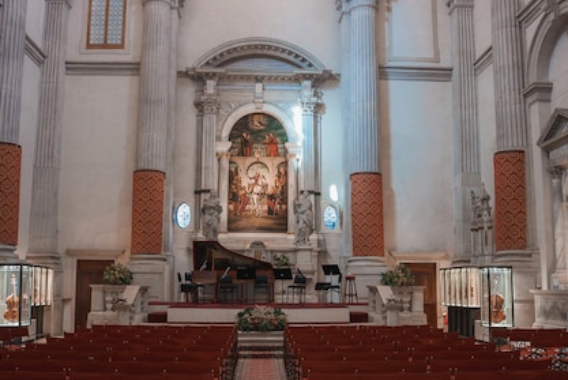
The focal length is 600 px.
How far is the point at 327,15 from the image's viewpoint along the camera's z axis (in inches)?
801

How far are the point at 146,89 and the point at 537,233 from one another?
11629 millimetres

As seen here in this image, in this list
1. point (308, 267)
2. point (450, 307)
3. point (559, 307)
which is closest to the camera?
point (559, 307)

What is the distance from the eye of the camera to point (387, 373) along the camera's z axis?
5291 mm

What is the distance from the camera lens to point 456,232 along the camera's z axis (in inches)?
744

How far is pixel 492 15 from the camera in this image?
16516 mm

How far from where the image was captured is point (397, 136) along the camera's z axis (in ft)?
64.4

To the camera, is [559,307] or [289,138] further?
[289,138]

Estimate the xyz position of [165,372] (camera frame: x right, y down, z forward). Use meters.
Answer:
(-1.08, 1.67, 5.43)

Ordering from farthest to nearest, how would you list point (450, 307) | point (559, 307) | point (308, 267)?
point (308, 267), point (450, 307), point (559, 307)

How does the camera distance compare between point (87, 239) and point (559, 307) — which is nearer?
point (559, 307)

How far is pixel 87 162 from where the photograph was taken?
1886 cm

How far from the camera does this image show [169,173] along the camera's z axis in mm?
18573

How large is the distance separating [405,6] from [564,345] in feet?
47.2

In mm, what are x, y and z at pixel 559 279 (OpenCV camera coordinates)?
(6326, 2075, 14051)

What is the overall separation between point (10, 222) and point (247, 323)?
6551 millimetres

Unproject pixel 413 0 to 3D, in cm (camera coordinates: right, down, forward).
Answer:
(424, -621, 2016)

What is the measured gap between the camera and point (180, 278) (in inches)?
697

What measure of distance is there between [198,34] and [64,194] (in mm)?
6768

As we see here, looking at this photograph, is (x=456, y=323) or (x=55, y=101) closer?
(x=456, y=323)

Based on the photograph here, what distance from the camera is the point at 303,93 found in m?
19.7

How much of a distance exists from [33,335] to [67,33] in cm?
991

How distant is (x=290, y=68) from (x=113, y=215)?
745 cm
